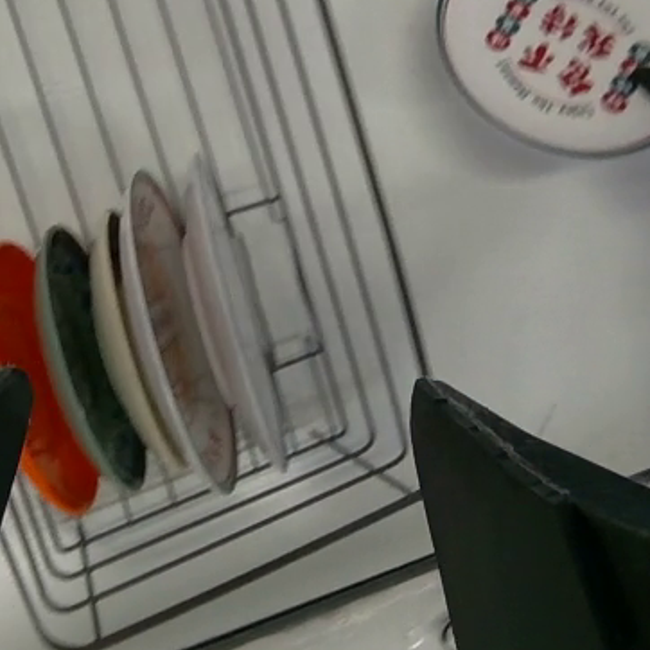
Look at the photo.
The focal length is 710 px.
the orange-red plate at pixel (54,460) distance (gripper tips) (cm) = 20.8
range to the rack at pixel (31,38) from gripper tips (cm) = 36.4
